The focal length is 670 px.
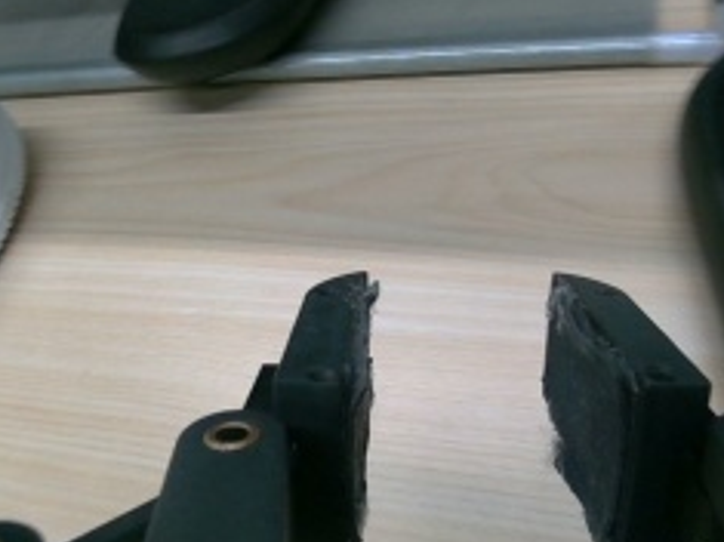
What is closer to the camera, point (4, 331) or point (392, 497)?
point (392, 497)

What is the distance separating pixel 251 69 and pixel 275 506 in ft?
0.860

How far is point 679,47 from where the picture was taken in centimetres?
24.1

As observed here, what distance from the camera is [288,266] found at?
225mm

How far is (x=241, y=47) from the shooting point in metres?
0.272

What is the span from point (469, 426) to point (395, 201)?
3.58 inches

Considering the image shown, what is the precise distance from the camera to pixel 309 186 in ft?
0.819

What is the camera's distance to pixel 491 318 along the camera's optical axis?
191 millimetres

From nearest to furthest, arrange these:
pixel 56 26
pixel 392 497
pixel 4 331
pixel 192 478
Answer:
1. pixel 192 478
2. pixel 392 497
3. pixel 4 331
4. pixel 56 26

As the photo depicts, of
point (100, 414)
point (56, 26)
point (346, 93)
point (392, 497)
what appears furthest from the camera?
point (56, 26)

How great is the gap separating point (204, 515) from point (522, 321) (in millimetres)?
141

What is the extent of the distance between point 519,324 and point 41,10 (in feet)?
1.183

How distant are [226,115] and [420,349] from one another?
0.158 meters

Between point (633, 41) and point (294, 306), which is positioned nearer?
point (294, 306)

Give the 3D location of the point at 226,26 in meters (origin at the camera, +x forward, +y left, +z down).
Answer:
(0.269, 0.053, -0.097)

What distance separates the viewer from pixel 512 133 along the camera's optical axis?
0.242 meters

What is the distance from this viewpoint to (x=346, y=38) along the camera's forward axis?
300mm

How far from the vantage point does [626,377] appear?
0.072 m

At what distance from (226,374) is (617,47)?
18.4 cm

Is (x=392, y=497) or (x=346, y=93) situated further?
(x=346, y=93)

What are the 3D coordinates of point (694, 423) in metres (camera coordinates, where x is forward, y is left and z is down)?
(0.069, -0.036, 0.016)

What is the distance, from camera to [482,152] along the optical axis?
0.784 feet

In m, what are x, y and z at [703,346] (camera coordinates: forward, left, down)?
(0.168, -0.089, 0.020)
